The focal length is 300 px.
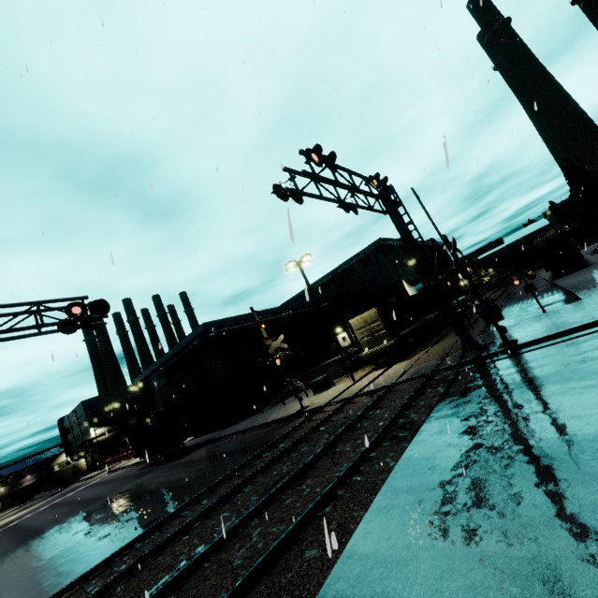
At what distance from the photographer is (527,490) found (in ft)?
14.6

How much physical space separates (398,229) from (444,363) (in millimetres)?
6887

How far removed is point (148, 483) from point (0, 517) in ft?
245

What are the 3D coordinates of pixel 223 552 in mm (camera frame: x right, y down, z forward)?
(-1631, 5477, 6476)

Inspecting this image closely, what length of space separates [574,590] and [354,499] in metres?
3.93

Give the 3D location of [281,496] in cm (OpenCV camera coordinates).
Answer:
(-46, 521, 790)

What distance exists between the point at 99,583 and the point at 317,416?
33.7 feet

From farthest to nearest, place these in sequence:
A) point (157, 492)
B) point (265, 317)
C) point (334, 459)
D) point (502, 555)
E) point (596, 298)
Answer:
point (265, 317)
point (157, 492)
point (596, 298)
point (334, 459)
point (502, 555)

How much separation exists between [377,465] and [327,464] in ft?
6.62

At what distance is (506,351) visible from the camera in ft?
38.1

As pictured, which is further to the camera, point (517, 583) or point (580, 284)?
point (580, 284)

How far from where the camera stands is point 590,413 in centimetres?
561

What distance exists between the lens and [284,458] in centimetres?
1135

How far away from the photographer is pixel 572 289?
58.2 feet

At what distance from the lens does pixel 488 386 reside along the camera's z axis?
932 cm

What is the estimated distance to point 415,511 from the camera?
5140 mm

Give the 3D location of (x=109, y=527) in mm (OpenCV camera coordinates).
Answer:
(-8490, 10274, 13503)

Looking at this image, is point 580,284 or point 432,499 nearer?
point 432,499

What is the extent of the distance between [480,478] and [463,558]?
1739mm

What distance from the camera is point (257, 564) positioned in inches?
200

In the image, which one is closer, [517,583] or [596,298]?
[517,583]

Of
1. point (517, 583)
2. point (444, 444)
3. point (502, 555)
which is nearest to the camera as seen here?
point (517, 583)

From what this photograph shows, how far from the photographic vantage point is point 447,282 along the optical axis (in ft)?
43.2
